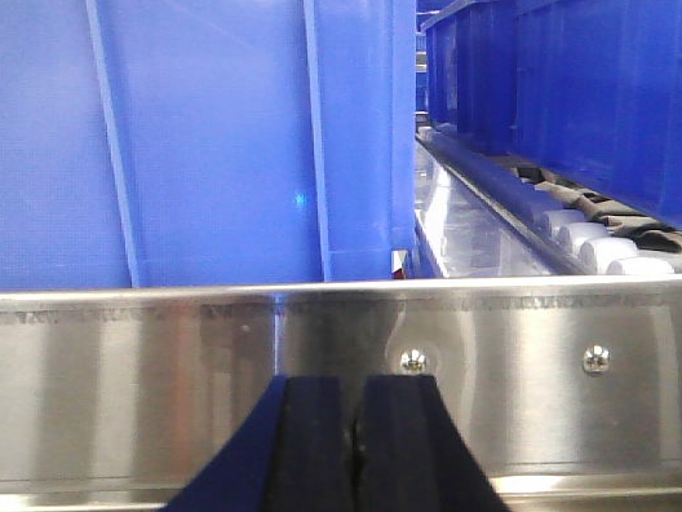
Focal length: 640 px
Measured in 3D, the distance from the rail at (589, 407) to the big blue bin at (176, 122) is 17.2 centimeters.
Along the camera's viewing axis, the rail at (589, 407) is 22.0 centimeters out.
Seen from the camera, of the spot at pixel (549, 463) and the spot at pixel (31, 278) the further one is the spot at pixel (31, 278).
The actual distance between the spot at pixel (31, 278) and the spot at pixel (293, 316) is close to 10.4 centimeters.
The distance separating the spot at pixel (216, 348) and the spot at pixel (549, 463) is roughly 11.4 centimeters.
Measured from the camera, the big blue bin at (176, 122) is 22.4 centimeters away.
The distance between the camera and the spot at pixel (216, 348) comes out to 21.8 centimeters.
